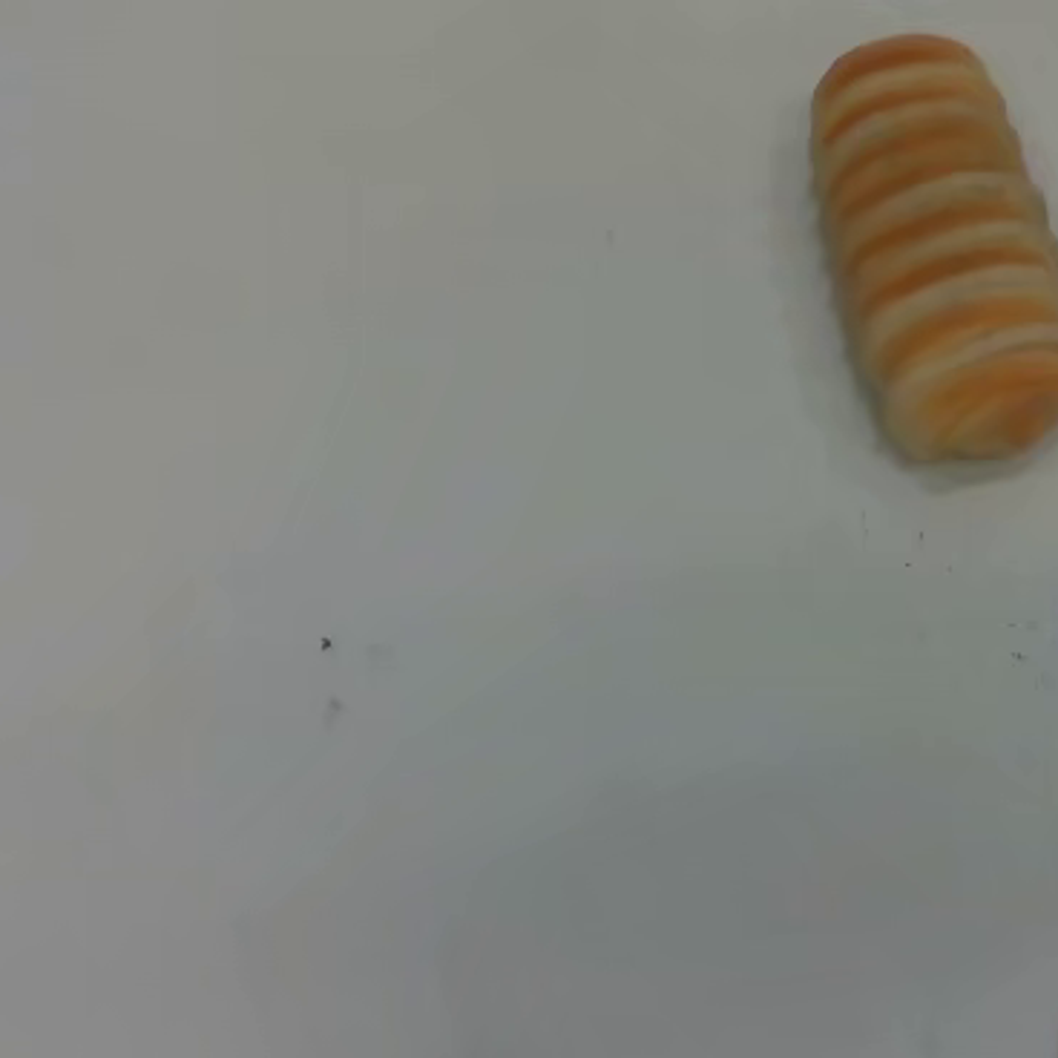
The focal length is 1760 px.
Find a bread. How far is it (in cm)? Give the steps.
Location: (961, 314)
Edges: (837, 283), (1044, 214)
Apparent span = √((1044 − 837)² + (283 − 214)²) = 218 px
Real span ≈ 6.3 cm
Distance from the camera = focal length × real span ÷ apparent span = 1760 × 6.3 ÷ 218 = 50.9 cm
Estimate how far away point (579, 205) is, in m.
0.568
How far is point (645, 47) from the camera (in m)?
0.598
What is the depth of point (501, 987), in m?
0.448
